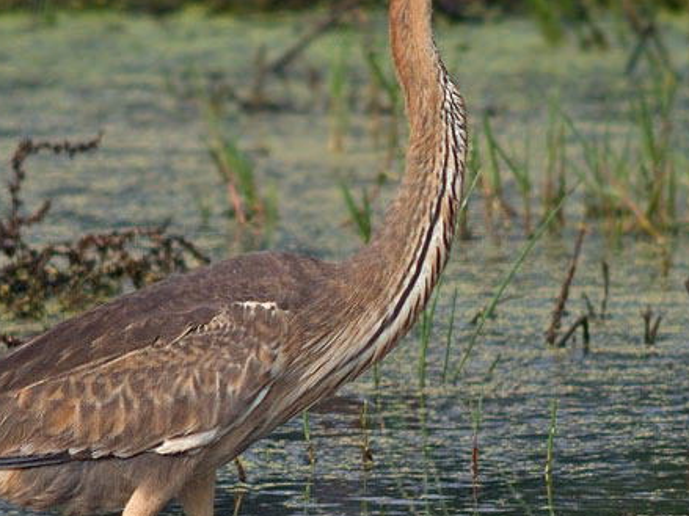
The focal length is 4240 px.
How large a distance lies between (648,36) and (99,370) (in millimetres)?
11131

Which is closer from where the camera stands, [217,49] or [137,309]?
[137,309]

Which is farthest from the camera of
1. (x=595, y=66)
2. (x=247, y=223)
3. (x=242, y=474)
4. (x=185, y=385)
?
(x=595, y=66)

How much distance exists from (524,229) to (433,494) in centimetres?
553

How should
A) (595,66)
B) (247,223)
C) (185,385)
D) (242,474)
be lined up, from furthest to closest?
(595,66)
(247,223)
(242,474)
(185,385)

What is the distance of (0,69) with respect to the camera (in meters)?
22.3

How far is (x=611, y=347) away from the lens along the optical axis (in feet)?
46.0

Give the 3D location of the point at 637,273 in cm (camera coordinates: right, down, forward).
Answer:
(108, 6, 1564)

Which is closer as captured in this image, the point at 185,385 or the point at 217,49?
the point at 185,385

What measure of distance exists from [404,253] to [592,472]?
5.32 ft

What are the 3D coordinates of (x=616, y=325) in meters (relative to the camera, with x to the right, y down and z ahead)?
(0.93, 0.23, 14.50)

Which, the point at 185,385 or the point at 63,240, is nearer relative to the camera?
the point at 185,385

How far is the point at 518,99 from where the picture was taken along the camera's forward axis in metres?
20.5

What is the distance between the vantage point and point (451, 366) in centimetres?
1380

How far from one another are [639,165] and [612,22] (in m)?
6.90

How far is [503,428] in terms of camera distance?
12.5m

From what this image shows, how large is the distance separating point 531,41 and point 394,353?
866 centimetres

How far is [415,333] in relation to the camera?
48.4 feet

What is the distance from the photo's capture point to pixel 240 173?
16.0 m

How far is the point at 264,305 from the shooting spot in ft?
33.0

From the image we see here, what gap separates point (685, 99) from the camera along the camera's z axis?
20331mm

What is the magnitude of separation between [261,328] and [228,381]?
172 millimetres

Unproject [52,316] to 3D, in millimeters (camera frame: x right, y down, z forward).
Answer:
(-1034, 206, 15006)
